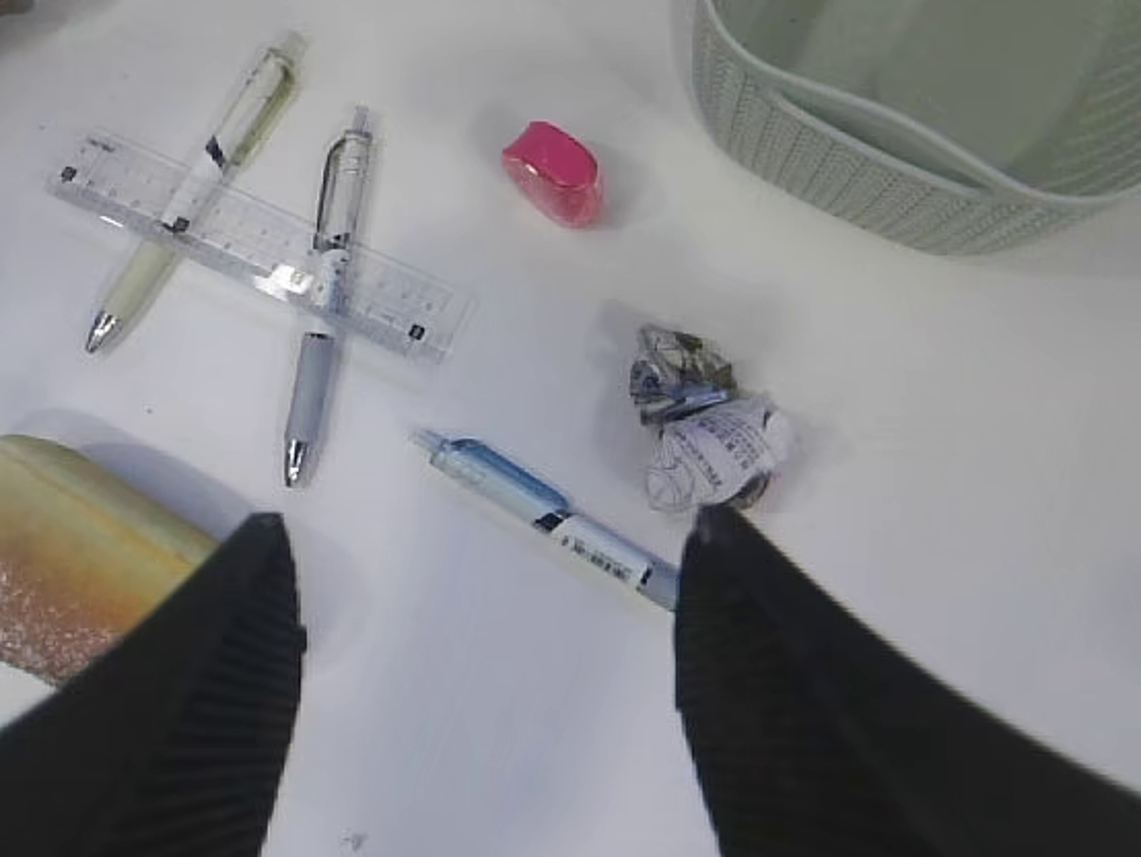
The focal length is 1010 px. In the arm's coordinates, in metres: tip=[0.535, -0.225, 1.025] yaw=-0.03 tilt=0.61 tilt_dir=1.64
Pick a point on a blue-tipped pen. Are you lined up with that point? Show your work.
Blue-tipped pen: pixel (548, 516)
Where the gripper would land if lowered vertically: (516, 522)
Offset right in the picture ≈ 0.012 m
Offset up in the picture ≈ 0.002 m
Picture right, in the arm's axes = (cos(yaw), sin(yaw)) = (cos(-0.03), sin(-0.03)) = (1.000, -0.030)
Picture up, in the arm's axes = (-sin(yaw), cos(yaw)) = (0.030, 1.000)
Move = offset right × picture right + offset up × picture up = 0.012 × (1.000, -0.030) + 0.002 × (0.030, 1.000) = (0.012, 0.002) m
New position = tip + move = (0.535, -0.225) + (0.012, 0.002) = (0.547, -0.223) m
Distance to move = √(0.012² + 0.002²) = 0.012 m
Lined up (within 0.02 m)? 0.012 < 0.02, so yes
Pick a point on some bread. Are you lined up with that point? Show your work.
Bread: pixel (66, 551)
Where the gripper would land if lowered vertically: (516, 522)
Offset right in the picture ≈ -0.134 m
Offset up in the picture ≈ -0.006 m
Picture right, in the arm's axes = (cos(yaw), sin(yaw)) = (cos(-0.03), sin(-0.03)) = (1.000, -0.030)
Picture up, in the arm's axes = (-sin(yaw), cos(yaw)) = (0.030, 1.000)
Move = offset right × picture right + offset up × picture up = -0.134 × (1.000, -0.030) + (-0.006) × (0.030, 1.000) = (-0.134, -0.002) m
New position = tip + move = (0.535, -0.225) + (-0.134, -0.002) = (0.401, -0.227) m
Distance to move = √((-0.134)² + (-0.002)²) = 0.134 m
Lined up (within 0.02 m)? 0.134 ≥ 0.02, so no
